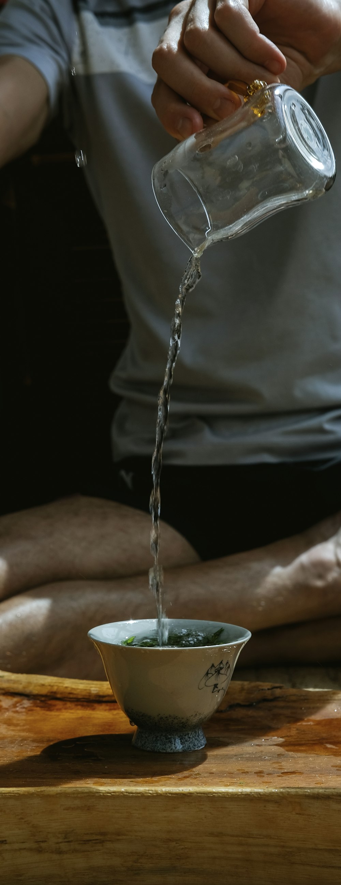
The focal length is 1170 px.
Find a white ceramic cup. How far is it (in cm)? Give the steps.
Pixel: (169, 679)
Edge pixels: (104, 666), (224, 691)
Apparent size = √((224 - 104)² + (691 - 666)²) = 123 px
Actual size ≈ 6.2 cm
Depth = focal length · actual size / apparent size = 1170 · 6.2 / 123 = 59.0 cm
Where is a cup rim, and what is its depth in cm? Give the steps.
Pixel: (171, 648)
Edge pixels: (88, 634), (251, 635)
Apparent size = √((251 - 88)² + (635 - 634)²) = 163 px
Actual size ≈ 8.3 cm
Depth = focal length · actual size / apparent size = 1170 · 8.3 / 163 = 59.6 cm
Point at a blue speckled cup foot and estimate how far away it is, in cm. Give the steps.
Pixel: (168, 741)
Edge pixels: (132, 741), (205, 741)
Apparent size = 205 - 132 = 73 px
Actual size ≈ 3.8 cm
Depth = focal length · actual size / apparent size = 1170 · 3.8 / 73 = 60.9 cm
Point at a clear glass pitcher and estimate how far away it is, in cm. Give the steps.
Pixel: (245, 167)
Edge pixels: (165, 217), (319, 121)
Apparent size = √((319 - 165)² + (217 - 121)²) = 181 px
Actual size ≈ 9.9 cm
Depth = focal length · actual size / apparent size = 1170 · 9.9 / 181 = 64.0 cm
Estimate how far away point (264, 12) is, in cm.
69.6
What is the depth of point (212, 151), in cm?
63.7
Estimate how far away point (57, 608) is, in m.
0.832
